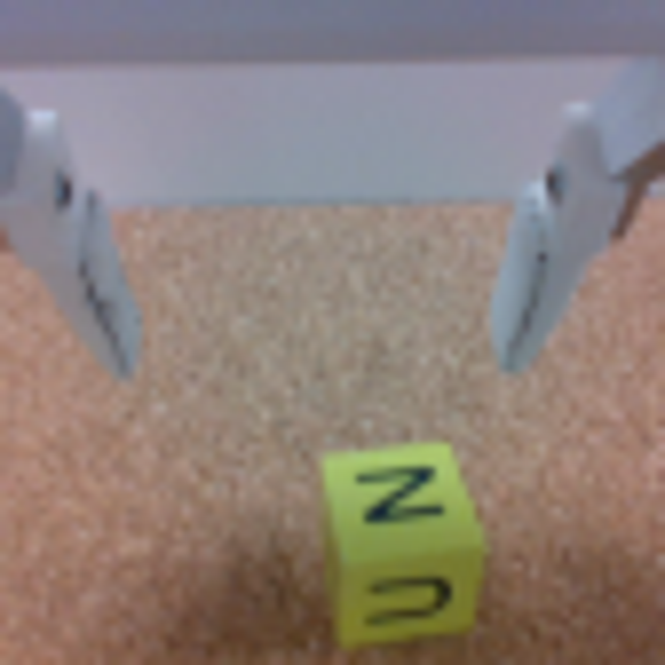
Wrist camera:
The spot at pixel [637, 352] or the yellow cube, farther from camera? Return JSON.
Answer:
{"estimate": "spot at pixel [637, 352]"}
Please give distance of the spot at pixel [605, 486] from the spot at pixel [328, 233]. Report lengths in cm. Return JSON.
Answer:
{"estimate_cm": 16.5}
